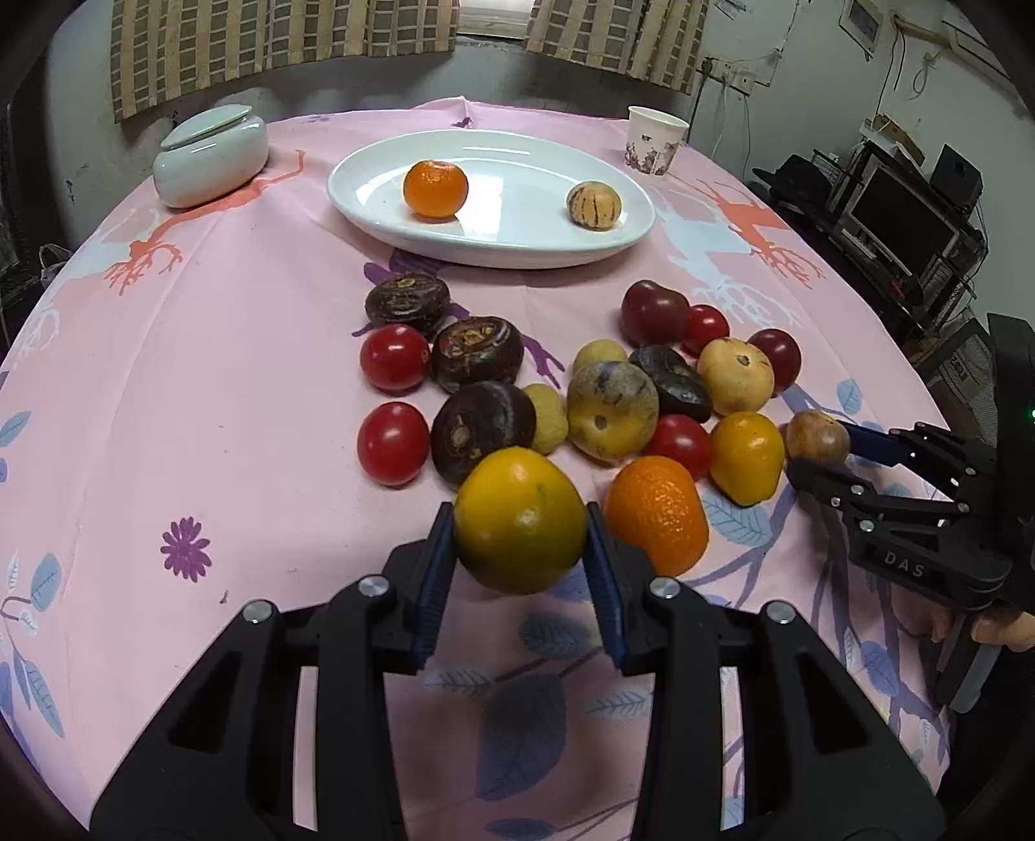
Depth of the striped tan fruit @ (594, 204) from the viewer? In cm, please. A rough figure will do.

26 centimetres.

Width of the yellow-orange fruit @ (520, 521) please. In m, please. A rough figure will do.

0.04 metres.

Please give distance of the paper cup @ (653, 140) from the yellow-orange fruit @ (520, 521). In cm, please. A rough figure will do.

44 centimetres.

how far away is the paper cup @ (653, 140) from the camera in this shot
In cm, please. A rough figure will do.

35 centimetres.

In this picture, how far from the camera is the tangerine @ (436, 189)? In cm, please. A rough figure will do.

23 centimetres.

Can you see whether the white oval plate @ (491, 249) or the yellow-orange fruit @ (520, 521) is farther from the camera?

The white oval plate.

